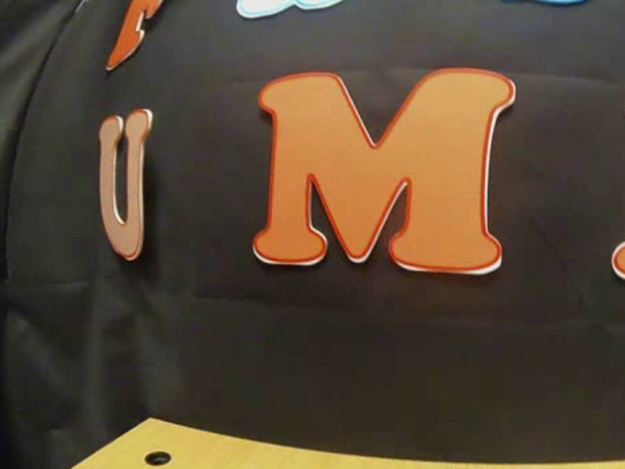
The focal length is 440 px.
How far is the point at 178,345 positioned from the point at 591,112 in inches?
27.82

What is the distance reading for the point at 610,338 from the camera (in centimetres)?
42.1

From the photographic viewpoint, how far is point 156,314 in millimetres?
689

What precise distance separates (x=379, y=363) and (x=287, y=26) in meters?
0.540

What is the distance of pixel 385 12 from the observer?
492 millimetres

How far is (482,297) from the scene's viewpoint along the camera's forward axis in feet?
1.564

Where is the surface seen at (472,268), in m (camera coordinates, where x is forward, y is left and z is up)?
(0.476, -0.186, -0.045)

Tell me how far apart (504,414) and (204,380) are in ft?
1.585

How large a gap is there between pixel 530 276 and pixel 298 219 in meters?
0.298

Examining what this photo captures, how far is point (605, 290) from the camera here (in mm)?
417

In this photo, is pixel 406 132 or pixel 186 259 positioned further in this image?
pixel 186 259

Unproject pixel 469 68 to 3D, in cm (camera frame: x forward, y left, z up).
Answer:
(45.6, -16.2, 23.0)

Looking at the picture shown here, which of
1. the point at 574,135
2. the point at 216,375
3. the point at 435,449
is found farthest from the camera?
the point at 216,375

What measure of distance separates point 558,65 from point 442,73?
5.41 inches

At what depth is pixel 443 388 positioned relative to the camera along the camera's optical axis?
517mm

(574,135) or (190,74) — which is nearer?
(574,135)

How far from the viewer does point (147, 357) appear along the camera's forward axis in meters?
0.721

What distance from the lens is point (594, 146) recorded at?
0.408 meters

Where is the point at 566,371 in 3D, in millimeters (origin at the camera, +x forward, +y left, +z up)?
(449, -314, -198)

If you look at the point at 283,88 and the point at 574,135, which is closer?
the point at 574,135

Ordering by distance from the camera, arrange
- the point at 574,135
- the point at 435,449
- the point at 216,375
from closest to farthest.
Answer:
1. the point at 574,135
2. the point at 435,449
3. the point at 216,375

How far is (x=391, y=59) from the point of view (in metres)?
0.491

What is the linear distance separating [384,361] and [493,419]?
18.0 centimetres
